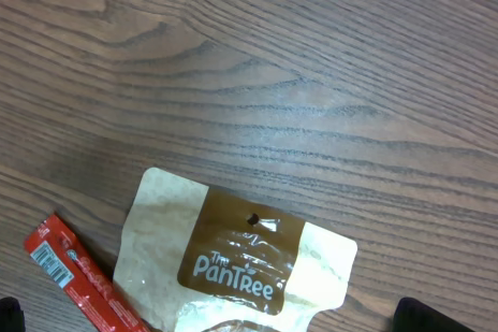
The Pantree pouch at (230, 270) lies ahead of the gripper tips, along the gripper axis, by 0.106 m.
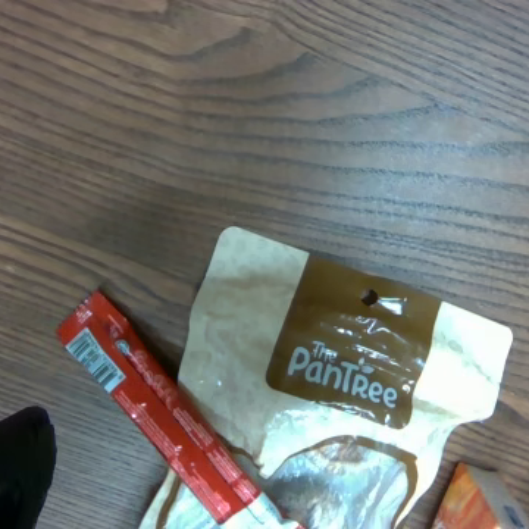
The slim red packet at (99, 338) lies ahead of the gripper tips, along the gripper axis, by 0.122 m.
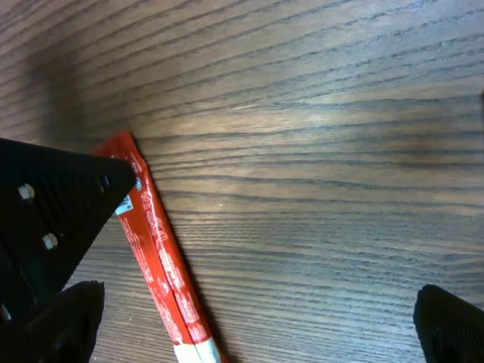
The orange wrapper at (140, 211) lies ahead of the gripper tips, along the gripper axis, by 0.085 m.
